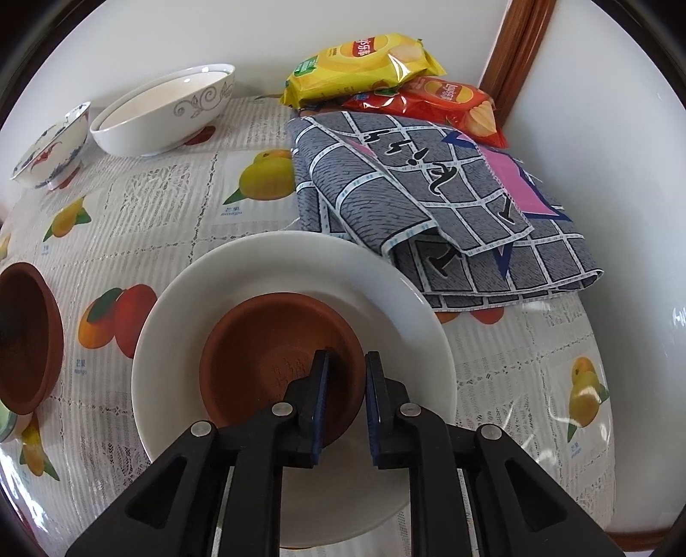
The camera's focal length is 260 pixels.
**Question:** Which one's further back, the spot at 227,171 or the spot at 317,194?
A) the spot at 317,194
B) the spot at 227,171
**Answer:** B) the spot at 227,171

**Question:** Give me the difference in range between the spot at 505,111 and the spot at 525,378, the first being farther.
A) 7.7 in
B) 16.7 in
C) 36.6 in
**Answer:** A) 7.7 in

**Question:** Guess how far the spot at 542,277 is from the lens.
A) 6.6 in
B) 4.5 in
**Answer:** A) 6.6 in

**Question:** Depth reading at the spot at 555,322?
A) 7.1 in
B) 4.7 in
**Answer:** A) 7.1 in

